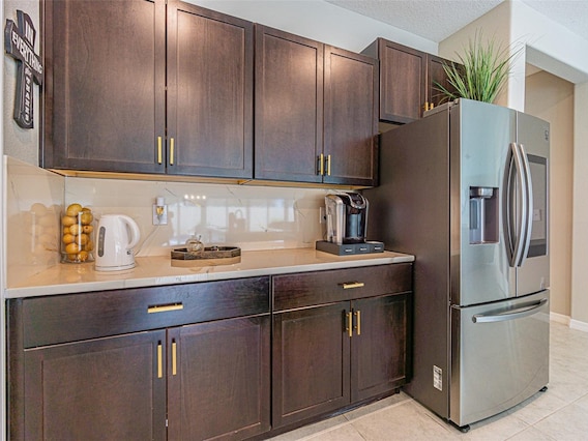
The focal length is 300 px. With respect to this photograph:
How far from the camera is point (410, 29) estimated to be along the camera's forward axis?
2.62 meters

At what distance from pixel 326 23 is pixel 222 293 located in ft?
7.20

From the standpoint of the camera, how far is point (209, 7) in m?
2.01

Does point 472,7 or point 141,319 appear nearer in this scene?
point 141,319

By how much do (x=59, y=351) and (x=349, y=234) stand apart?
1565mm

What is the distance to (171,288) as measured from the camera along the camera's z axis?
1281 mm

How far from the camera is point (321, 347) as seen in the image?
1616 millimetres

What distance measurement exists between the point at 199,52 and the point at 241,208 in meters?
0.96

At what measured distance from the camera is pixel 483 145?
163cm

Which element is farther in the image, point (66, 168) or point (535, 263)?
point (535, 263)

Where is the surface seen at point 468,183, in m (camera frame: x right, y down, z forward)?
(0.94, -0.20, 1.59)

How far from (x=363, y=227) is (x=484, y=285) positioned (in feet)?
2.53

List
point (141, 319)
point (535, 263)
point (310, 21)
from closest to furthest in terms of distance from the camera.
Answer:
point (141, 319) < point (535, 263) < point (310, 21)

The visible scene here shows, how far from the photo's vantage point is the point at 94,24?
1.44 meters

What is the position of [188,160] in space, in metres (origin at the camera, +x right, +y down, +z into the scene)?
(-0.57, -0.32, 1.64)

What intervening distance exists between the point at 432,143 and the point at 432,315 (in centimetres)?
100

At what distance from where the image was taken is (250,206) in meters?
2.12

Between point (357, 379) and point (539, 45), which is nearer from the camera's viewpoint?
point (357, 379)

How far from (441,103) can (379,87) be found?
0.62 metres

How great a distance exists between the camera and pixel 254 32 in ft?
5.77

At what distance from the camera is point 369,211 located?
2269mm

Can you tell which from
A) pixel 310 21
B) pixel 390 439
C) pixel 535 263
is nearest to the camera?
pixel 390 439

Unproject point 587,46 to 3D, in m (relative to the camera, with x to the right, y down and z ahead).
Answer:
(2.74, -1.63, 2.74)
